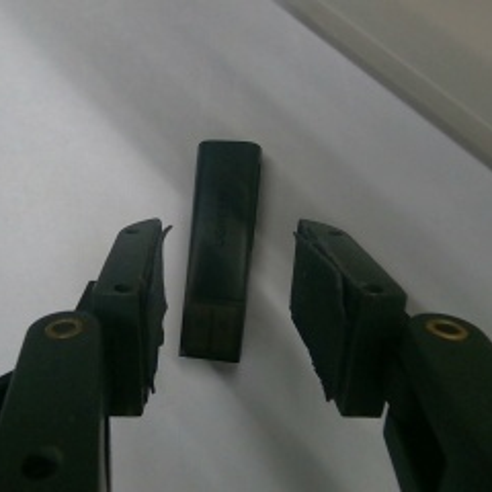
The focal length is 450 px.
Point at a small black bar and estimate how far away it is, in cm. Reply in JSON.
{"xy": [222, 251], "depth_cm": 11.9}
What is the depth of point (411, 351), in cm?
6.5
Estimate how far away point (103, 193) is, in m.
0.137
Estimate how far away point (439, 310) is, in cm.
11.8
